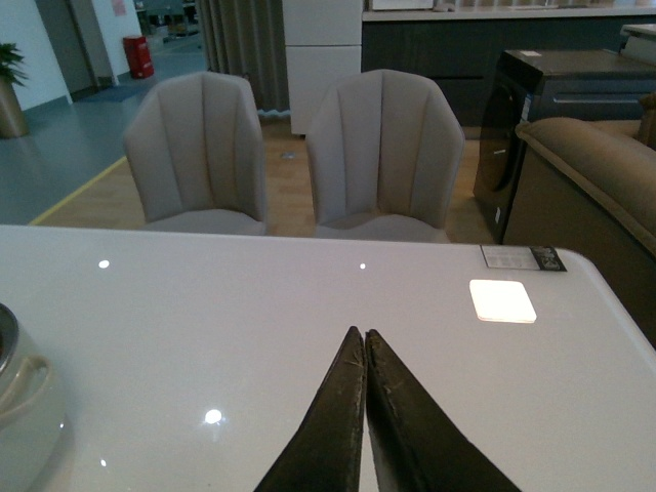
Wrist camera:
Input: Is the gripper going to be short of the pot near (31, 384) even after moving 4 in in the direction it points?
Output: Yes.
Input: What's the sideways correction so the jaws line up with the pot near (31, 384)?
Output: Left: 11.3 in.
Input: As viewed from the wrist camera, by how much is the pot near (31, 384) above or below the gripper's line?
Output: Down: 9.0 in.
